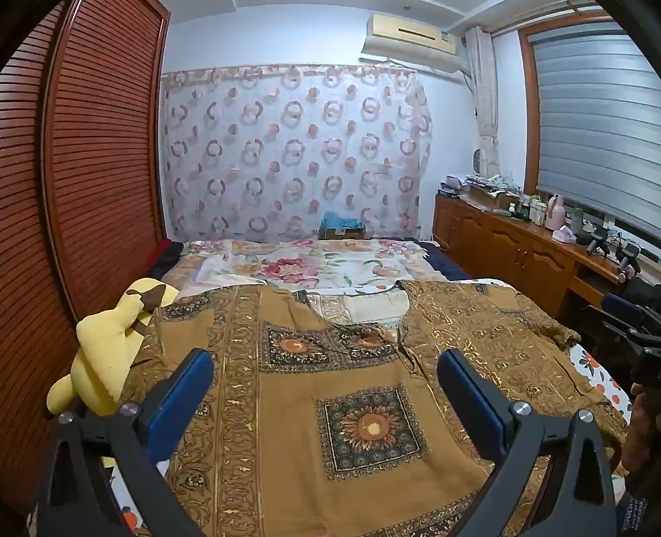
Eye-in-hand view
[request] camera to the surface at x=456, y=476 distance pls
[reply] 16.1 cm
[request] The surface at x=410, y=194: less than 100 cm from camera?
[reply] no
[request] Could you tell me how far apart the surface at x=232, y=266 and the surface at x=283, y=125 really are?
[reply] 129.6 cm
